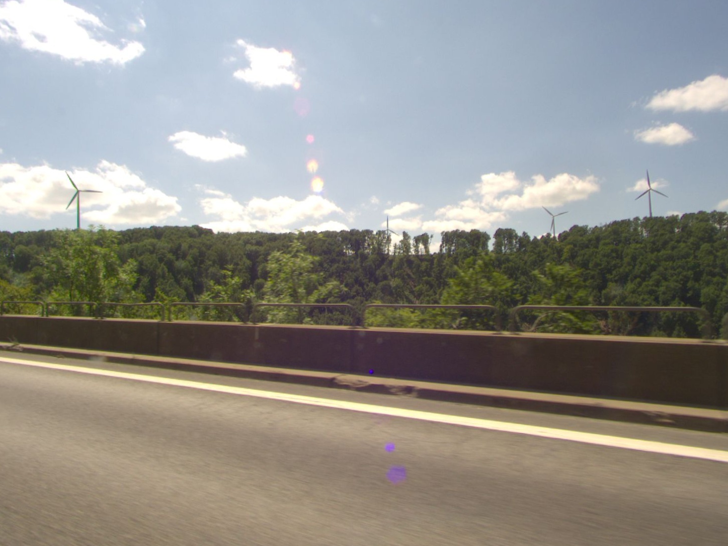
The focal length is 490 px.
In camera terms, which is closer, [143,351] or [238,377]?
[238,377]

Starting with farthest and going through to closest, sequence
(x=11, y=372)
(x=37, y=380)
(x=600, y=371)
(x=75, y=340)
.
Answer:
(x=75, y=340)
(x=11, y=372)
(x=37, y=380)
(x=600, y=371)

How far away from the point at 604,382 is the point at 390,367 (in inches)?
120

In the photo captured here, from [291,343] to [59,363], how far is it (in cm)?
534

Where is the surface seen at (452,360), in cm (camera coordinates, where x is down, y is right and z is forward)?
(125, 132, 743)

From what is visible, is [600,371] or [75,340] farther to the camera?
[75,340]

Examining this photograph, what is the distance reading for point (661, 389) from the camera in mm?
6106

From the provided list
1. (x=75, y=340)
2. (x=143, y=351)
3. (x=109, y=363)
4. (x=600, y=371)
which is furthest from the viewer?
(x=75, y=340)

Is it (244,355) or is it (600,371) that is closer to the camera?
(600,371)

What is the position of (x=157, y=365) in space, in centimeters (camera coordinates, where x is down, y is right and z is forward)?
(177, -415, 972)

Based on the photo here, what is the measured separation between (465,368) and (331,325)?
9.02 feet

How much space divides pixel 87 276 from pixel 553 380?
25266mm

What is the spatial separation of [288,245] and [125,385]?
720cm

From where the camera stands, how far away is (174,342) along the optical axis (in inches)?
412

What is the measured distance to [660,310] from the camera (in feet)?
20.8

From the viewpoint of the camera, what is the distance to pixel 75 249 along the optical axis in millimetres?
22232

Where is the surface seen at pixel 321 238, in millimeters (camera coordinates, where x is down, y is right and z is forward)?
(-1009, -1301, 14964)

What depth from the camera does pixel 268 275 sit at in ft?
49.7

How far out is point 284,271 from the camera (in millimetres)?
15298

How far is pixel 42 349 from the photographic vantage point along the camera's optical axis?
11.9 m

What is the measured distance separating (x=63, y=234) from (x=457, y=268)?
837 inches

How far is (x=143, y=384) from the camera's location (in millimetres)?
8031

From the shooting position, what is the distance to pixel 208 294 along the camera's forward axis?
2235 cm
